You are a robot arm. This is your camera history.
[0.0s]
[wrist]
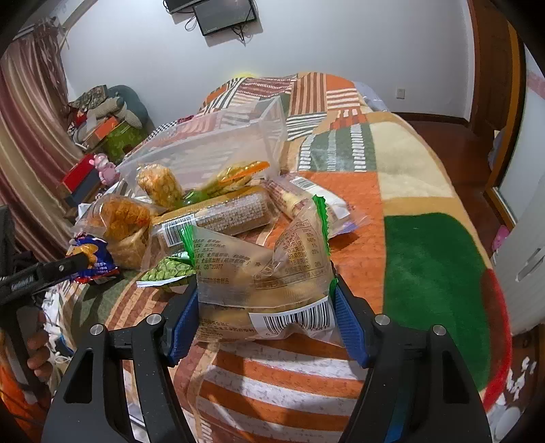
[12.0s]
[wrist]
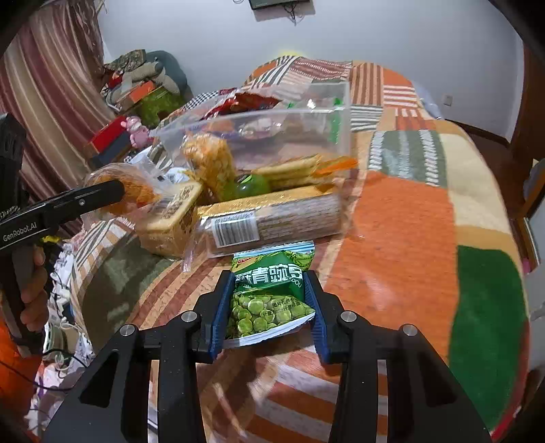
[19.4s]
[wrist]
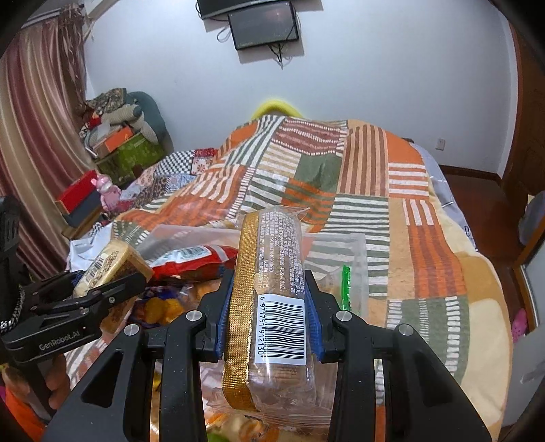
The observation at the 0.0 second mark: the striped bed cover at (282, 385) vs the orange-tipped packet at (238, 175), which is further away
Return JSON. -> {"answer": "orange-tipped packet"}
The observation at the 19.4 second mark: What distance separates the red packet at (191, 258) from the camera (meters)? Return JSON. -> {"answer_m": 0.179}
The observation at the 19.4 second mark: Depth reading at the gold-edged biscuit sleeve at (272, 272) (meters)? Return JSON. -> {"answer_m": 0.101}
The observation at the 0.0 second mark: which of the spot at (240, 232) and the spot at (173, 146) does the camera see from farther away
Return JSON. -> {"answer": "spot at (173, 146)"}
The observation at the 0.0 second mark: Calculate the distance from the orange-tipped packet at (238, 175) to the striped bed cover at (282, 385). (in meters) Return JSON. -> {"answer_m": 0.171}
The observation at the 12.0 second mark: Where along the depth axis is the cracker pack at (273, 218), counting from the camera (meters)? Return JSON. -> {"answer_m": 0.144}
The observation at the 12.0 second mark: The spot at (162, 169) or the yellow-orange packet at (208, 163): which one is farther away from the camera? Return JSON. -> {"answer": "spot at (162, 169)"}
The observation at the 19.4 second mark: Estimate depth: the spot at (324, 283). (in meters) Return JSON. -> {"answer_m": 0.178}
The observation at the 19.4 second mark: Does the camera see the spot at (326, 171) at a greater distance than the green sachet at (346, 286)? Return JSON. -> {"answer": true}
